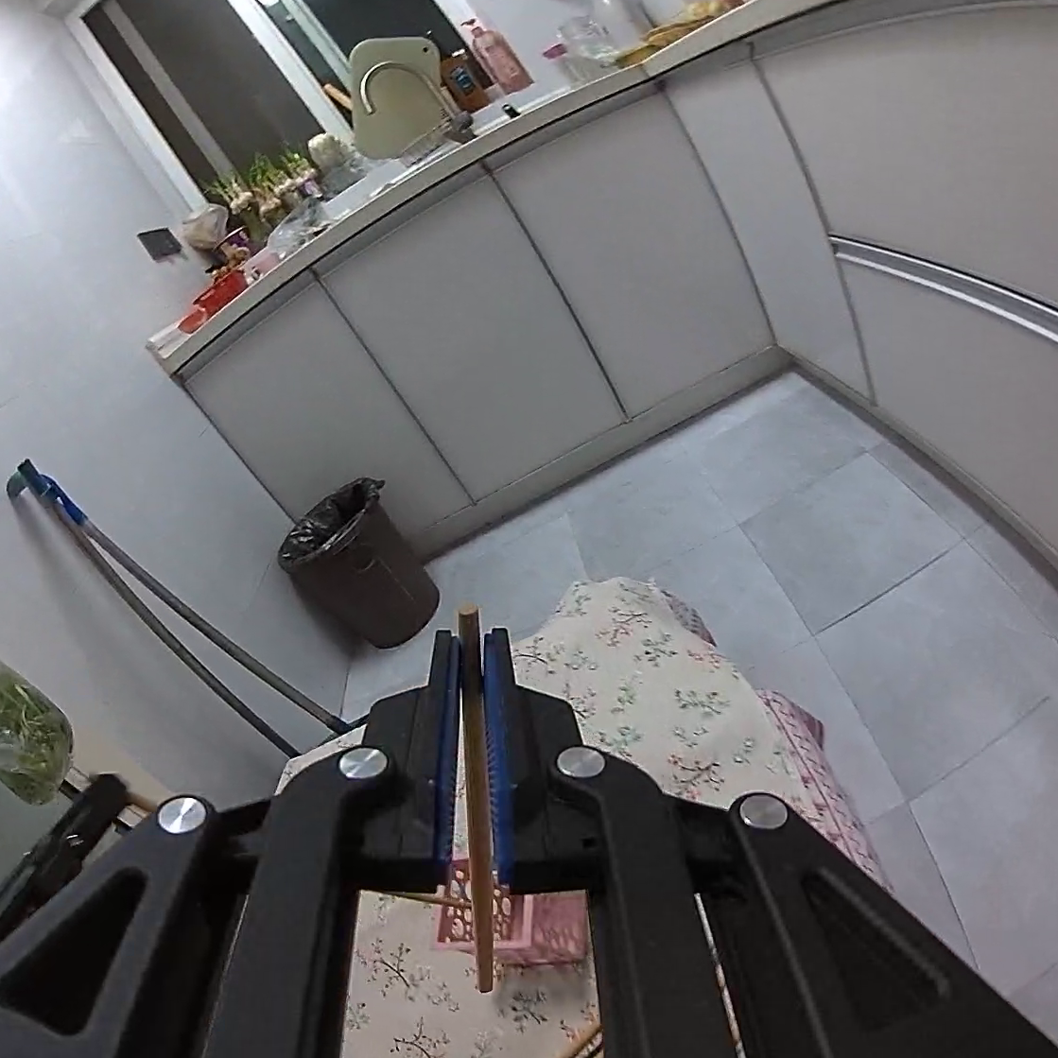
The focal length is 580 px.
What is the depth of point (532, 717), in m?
0.096
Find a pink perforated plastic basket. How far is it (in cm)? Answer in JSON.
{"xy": [542, 929], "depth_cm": 30.6}
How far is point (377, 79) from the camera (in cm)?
113.4
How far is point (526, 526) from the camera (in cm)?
135.0
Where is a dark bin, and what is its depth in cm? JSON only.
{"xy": [348, 558], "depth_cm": 112.9}
